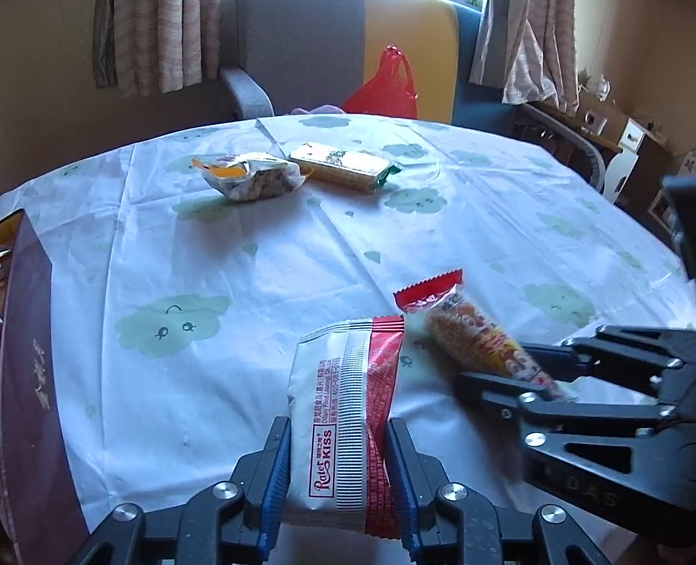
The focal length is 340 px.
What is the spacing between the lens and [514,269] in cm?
25.1

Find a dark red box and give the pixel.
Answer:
[31,383]

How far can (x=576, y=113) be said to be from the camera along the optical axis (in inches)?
47.88

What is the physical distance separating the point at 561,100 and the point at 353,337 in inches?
68.98

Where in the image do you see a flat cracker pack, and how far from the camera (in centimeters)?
(343, 166), 29.6 centimeters

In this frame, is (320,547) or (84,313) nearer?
(320,547)

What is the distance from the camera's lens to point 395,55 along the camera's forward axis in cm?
64.6

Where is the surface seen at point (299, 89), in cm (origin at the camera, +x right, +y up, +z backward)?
(-14.2, 61.6, -93.2)

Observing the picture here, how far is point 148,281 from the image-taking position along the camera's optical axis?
7.50 inches

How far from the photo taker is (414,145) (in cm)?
41.1

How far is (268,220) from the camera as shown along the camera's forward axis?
9.92 inches

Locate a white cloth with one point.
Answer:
(230,262)

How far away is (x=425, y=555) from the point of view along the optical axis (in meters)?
0.056

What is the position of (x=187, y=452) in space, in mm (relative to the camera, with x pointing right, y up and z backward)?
(-70, -71, -119)

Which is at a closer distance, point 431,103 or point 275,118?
point 275,118

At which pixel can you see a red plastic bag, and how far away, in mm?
(384, 86), 673 mm

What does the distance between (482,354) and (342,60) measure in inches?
42.48

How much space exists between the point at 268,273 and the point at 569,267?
0.269 metres

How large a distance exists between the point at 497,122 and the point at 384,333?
145.0cm

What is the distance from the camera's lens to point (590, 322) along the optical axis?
219mm

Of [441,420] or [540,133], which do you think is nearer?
[441,420]
